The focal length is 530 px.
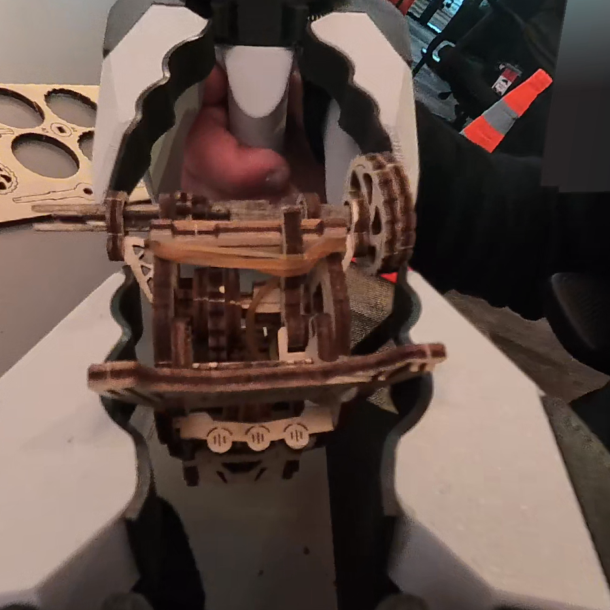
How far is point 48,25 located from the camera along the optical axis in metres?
0.335

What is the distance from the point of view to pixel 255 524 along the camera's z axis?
202mm

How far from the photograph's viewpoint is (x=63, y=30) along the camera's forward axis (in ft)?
1.122

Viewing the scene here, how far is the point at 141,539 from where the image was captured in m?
0.069

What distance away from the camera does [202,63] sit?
187mm

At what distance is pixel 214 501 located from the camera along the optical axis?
19.7cm

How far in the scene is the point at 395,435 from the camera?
3.26 inches

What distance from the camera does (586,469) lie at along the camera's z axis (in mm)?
78

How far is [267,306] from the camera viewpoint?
0.372 ft
